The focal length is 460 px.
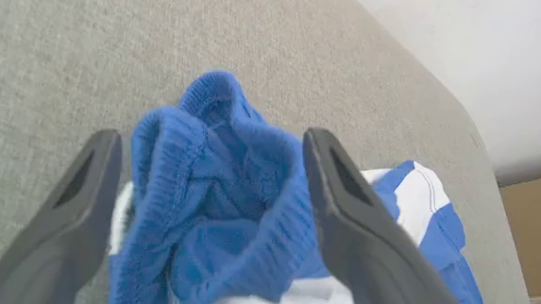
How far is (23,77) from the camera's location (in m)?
0.158

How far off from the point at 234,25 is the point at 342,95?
111 millimetres

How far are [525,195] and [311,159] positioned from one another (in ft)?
3.807

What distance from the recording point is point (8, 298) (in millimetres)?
64

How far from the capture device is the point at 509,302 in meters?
0.484

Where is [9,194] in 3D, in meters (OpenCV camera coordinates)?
(-0.084, 0.014, 0.148)

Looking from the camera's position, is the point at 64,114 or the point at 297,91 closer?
the point at 64,114

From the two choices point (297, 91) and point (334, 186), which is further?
point (297, 91)

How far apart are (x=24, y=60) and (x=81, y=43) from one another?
1.05 inches

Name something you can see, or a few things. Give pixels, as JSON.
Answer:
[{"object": "gathered waistband", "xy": [196, 162]}]

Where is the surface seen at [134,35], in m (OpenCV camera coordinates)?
(-0.062, -0.053, 0.204)

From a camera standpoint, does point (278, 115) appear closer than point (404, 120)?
Yes

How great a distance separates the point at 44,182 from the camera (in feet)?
0.516

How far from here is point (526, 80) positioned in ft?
2.789

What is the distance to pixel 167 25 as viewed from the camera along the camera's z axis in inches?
8.74

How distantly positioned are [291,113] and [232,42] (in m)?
0.056

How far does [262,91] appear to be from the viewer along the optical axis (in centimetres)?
26.5

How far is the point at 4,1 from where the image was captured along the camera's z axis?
15.9cm
